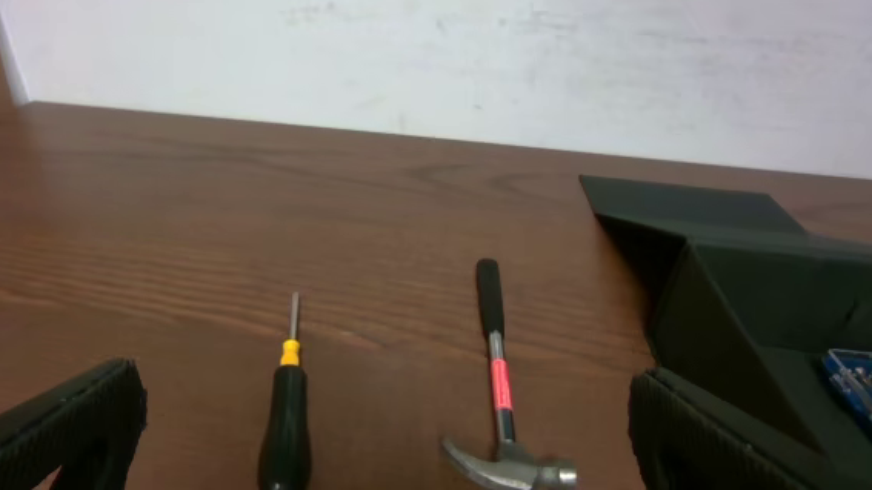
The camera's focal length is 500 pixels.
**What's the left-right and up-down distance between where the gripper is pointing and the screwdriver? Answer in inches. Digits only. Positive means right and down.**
(-2.0, 5.4)

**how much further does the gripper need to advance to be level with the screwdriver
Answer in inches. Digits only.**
3.7

